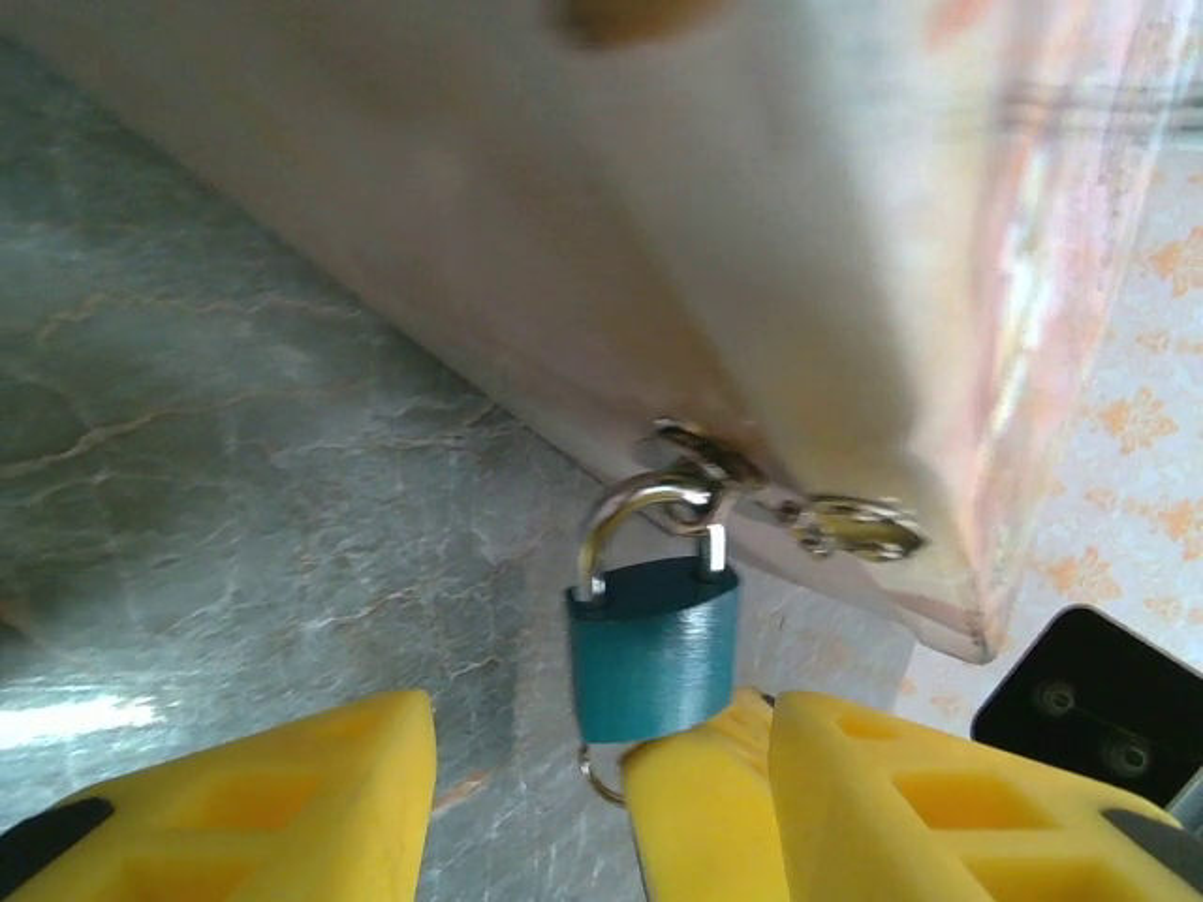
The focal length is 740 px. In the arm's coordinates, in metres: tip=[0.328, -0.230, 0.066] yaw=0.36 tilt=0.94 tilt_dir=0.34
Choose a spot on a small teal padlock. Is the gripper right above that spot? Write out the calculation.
Small teal padlock: at (653, 649)
Where the gripper would land: (340, 577)
Offset right in the image ≈ 0.015 m
Offset up in the image ≈ 0.001 m
Image right, in the arm's axes = (cos(yaw), sin(yaw)) = (cos(0.36), sin(0.36)) = (0.936, 0.352)
Image up, in the arm's axes = (-sin(yaw), cos(yaw)) = (-0.352, 0.936)
Move = offset right · image right + offset up · image up = 0.015 · (0.936, 0.352) + 0.001 · (-0.352, 0.936) = (0.014, 0.006) m
Target = tip + move = (0.328, -0.230) + (0.014, 0.006) = (0.342, -0.224) m
Distance to move = √(0.014² + 0.006²) = 0.015 m
Lined up (within 0.02 m)? 0.015 < 0.02, so yes
